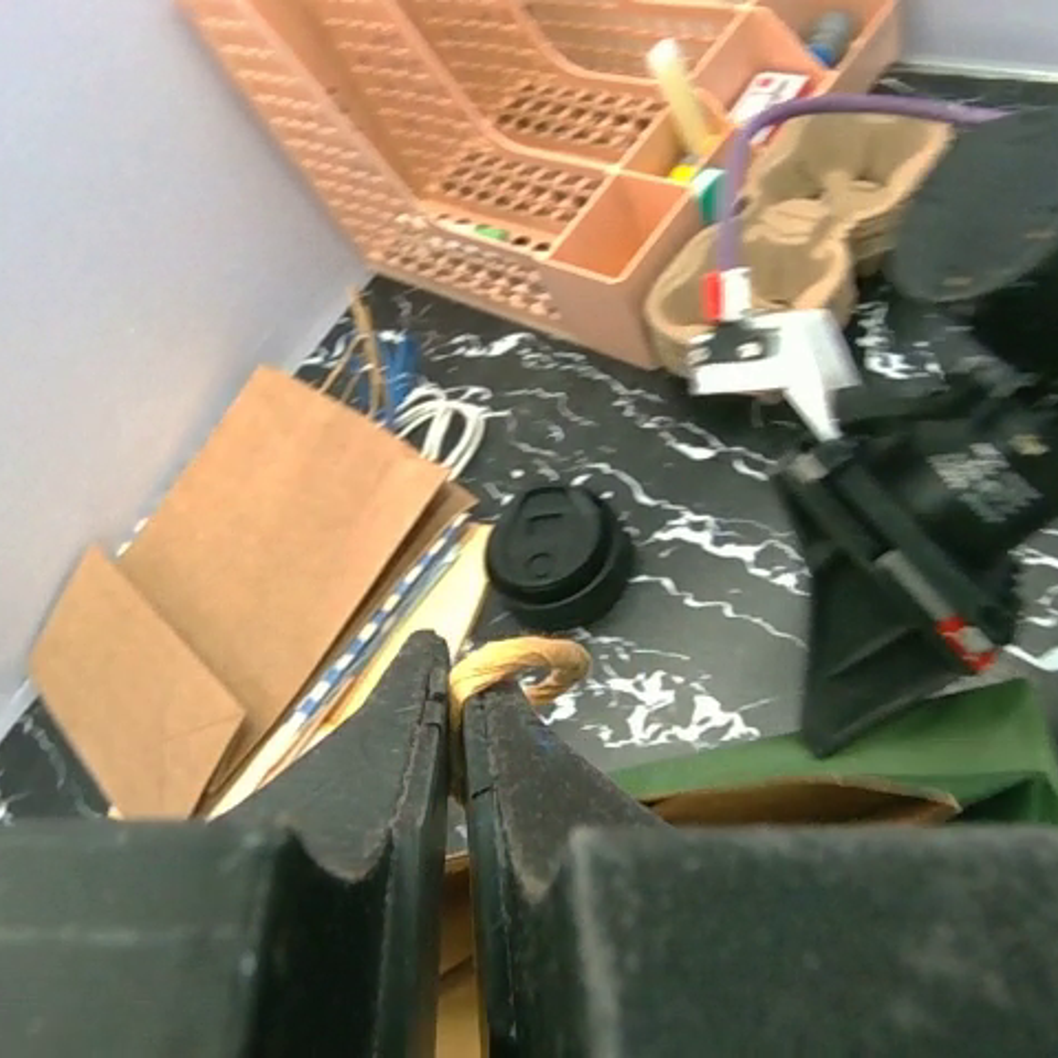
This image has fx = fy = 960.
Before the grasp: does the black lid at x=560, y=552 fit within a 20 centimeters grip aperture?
Yes
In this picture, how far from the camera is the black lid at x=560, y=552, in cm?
The camera is 56.2 centimeters from the black lid at x=560, y=552.
